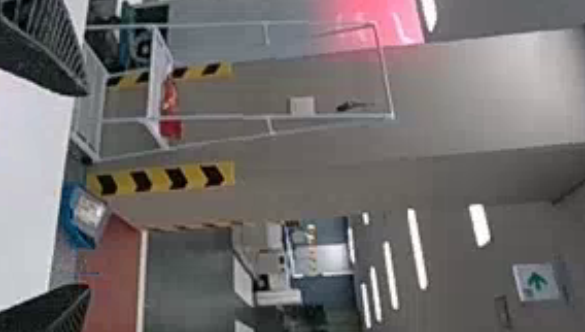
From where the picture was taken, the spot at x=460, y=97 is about 2.32 m away.
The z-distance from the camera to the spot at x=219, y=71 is 2.50 m.
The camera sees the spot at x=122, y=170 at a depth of 2.27 m.
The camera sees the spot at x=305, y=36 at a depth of 2.53 m.
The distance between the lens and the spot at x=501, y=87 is 2.33 m.
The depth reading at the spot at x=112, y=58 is 2.61 m.
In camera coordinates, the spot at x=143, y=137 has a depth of 2.28 m.
